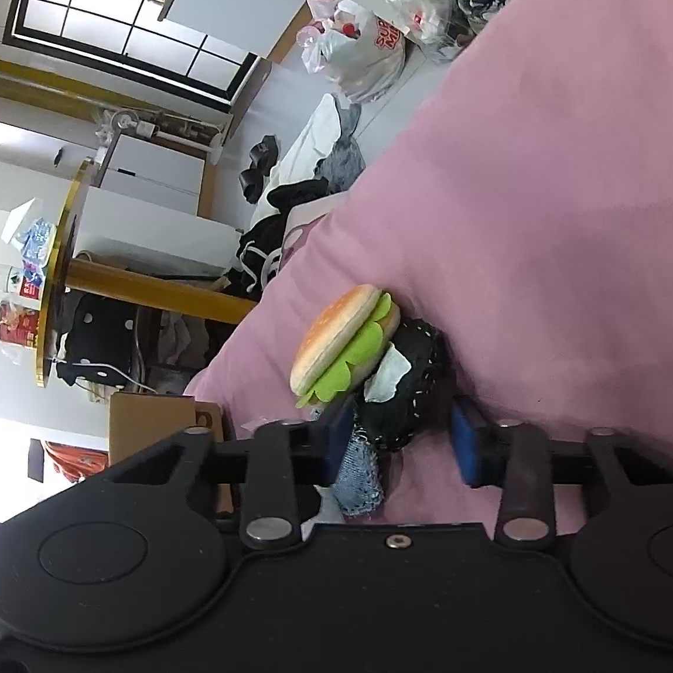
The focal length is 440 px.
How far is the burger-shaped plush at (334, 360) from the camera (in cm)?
18.9
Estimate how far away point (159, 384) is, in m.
1.304
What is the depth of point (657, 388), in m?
0.094
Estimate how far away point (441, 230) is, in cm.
17.5
